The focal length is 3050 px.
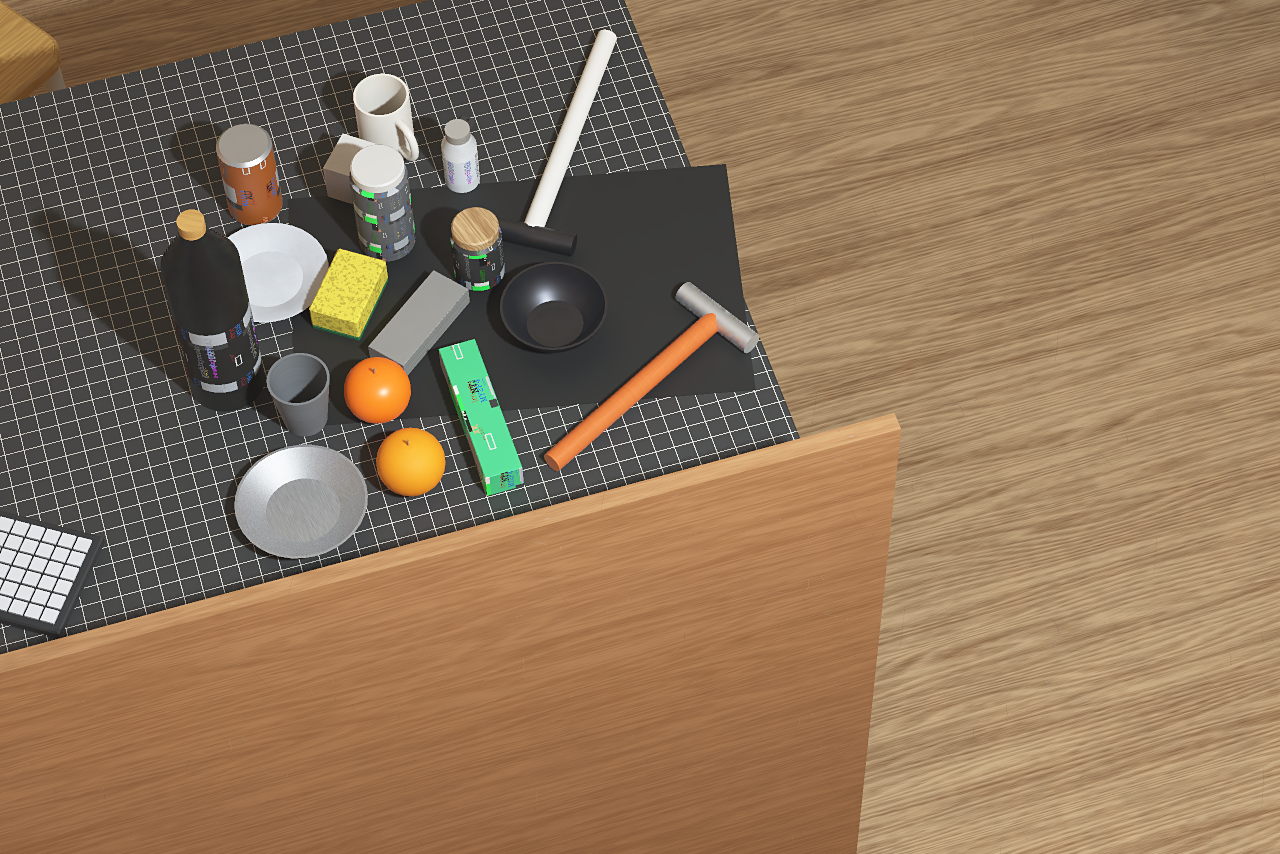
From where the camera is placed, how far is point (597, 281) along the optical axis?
3.57 m

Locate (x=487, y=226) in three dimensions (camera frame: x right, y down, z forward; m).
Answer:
(-0.178, -0.234, 3.552)

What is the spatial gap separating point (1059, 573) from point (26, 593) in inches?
64.34

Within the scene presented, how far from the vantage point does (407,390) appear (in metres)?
3.49

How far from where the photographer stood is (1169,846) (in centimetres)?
415.7

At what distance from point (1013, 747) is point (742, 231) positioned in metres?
0.97

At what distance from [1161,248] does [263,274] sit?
5.420 ft

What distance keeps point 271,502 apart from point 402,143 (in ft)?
1.68

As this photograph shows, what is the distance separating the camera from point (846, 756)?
364.6 centimetres

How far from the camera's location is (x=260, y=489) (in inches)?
136.29

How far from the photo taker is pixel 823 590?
3.28 m

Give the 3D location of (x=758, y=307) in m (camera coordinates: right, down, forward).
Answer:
(0.181, -0.183, 4.654)

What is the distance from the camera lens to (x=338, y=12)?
4.99m

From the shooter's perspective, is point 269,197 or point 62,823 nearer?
point 62,823

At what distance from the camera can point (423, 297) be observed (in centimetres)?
358.2

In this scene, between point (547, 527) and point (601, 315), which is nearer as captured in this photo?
point (547, 527)

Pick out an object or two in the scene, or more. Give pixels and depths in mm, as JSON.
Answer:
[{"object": "mug", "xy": [385, 114], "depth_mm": 3747}, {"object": "box", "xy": [481, 417], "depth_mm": 3475}]

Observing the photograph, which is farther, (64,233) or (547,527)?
(64,233)
